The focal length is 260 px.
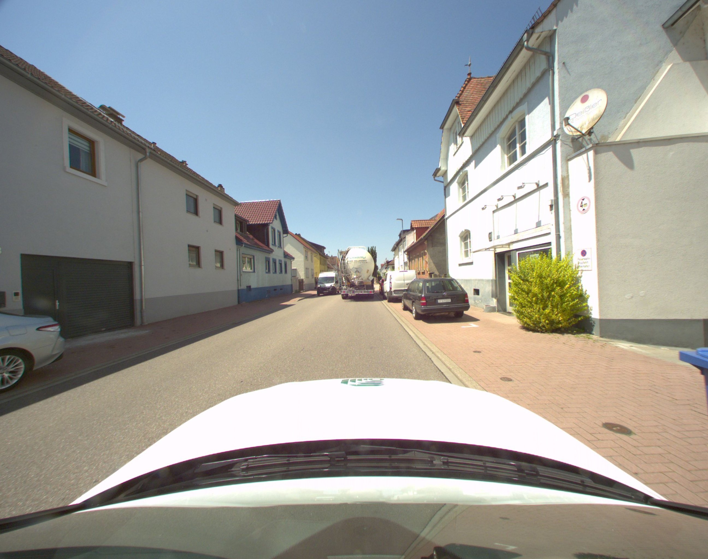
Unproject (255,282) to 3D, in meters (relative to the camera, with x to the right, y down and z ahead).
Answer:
(-8.34, 0.33, 21.29)

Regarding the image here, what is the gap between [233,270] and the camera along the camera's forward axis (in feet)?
58.2

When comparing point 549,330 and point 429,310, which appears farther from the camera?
point 429,310

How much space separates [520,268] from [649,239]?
8.24 feet

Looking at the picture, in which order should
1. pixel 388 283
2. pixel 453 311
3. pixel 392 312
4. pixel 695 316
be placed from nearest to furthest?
pixel 695 316
pixel 453 311
pixel 392 312
pixel 388 283

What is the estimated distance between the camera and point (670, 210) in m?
5.76

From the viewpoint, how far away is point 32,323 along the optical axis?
202 cm

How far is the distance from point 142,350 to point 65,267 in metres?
4.03

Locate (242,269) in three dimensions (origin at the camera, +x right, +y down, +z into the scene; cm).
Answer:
(-842, -58, 1909)

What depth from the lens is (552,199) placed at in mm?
6887

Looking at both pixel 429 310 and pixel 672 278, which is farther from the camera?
pixel 429 310

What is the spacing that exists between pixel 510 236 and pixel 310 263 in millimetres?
37786

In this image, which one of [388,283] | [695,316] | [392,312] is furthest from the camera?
[388,283]

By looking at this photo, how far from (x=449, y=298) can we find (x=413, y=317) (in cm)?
151

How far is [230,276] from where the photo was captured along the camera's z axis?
57.1 feet

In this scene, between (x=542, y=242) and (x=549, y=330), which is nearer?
(x=549, y=330)

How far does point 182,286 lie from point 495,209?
1408cm

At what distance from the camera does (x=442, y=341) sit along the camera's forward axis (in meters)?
6.20

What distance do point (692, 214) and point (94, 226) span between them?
16009 mm

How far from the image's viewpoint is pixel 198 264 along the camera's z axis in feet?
46.5

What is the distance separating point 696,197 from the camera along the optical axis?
18.8ft

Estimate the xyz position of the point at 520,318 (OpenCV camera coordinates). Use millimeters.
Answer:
(4227, 1046, 6919)

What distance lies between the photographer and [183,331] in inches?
345
